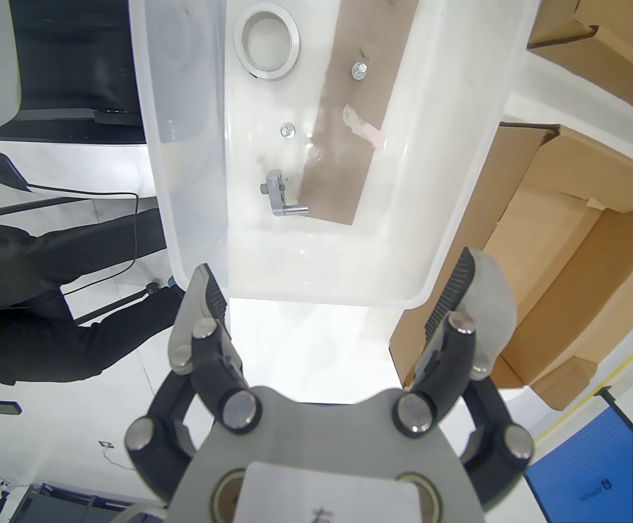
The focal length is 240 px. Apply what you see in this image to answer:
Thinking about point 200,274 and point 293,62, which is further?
point 293,62

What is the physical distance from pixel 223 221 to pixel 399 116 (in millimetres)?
197

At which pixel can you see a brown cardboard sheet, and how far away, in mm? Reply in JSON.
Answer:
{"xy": [346, 164], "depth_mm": 230}

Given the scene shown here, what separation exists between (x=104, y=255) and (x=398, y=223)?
85.1 cm

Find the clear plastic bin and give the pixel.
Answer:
(444, 198)

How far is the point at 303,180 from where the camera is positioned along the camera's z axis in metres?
0.235

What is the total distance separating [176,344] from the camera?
8.3 centimetres

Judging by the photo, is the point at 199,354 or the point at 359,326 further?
the point at 359,326

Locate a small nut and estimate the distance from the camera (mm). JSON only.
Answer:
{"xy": [288, 130], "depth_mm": 210}

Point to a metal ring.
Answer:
[266, 44]

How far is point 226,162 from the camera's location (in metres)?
0.221

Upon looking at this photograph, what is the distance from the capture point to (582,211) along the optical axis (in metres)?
0.268

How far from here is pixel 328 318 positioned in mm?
333

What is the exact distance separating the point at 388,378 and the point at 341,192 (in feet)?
1.140

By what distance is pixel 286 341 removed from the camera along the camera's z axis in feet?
1.152

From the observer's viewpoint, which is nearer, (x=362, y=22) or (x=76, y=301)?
(x=362, y=22)

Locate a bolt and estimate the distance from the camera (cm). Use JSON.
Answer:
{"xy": [359, 71], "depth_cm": 18.4}

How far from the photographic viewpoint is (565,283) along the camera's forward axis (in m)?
0.306

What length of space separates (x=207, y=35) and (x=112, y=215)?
3.785 feet

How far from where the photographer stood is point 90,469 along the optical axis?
7.349 feet

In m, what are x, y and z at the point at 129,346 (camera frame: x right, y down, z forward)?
(-0.660, 0.322, 0.758)

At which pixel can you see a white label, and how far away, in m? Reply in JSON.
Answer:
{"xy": [323, 496], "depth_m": 0.043}

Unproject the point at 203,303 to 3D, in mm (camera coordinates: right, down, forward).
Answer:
(-48, 21, 95)
